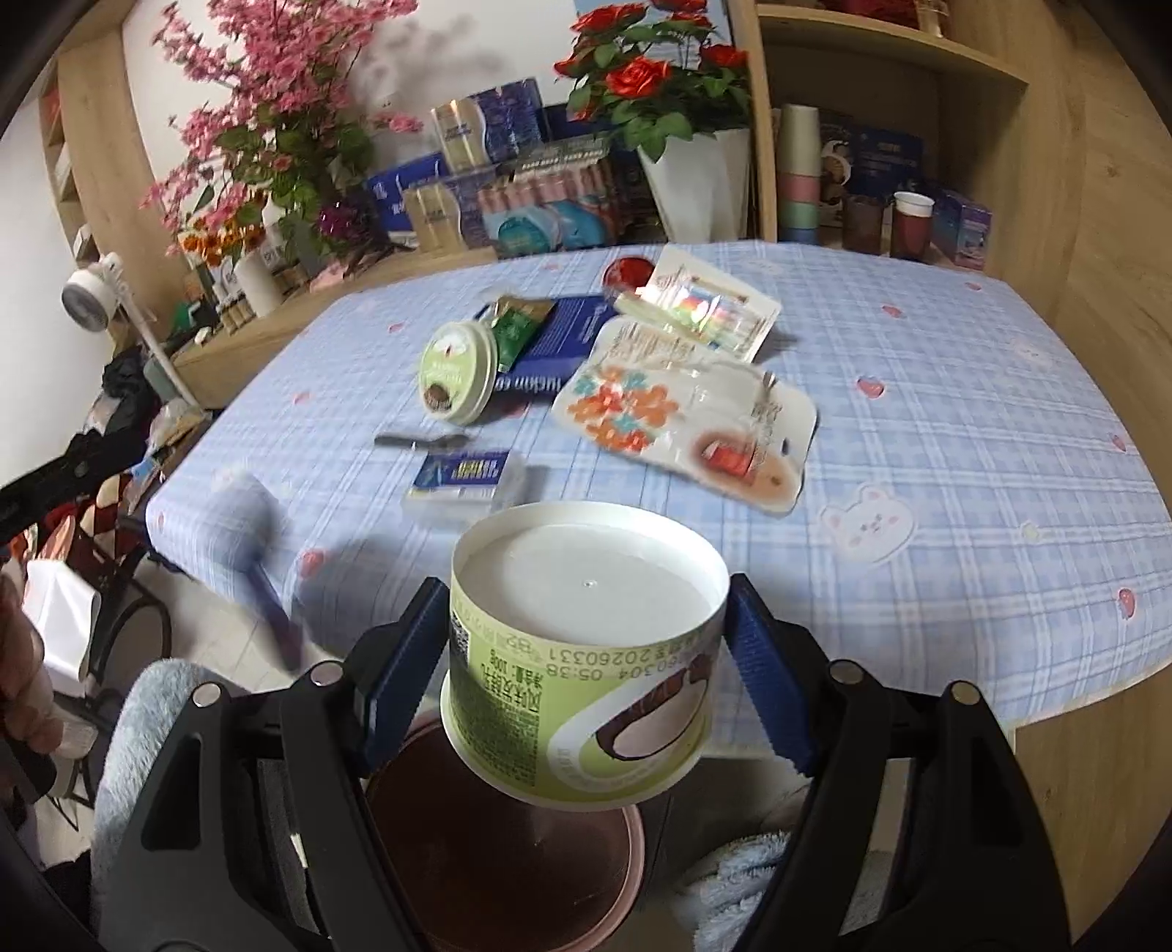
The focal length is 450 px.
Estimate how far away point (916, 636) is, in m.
0.179
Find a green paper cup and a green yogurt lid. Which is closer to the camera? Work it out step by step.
Green paper cup: pixel (587, 613), depth ≈ 10.0 cm
Green yogurt lid: pixel (458, 365), depth ≈ 33.8 cm
Comparison: 10.0 < 33.8
Answer: green paper cup
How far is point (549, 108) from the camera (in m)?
0.659
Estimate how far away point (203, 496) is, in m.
0.389
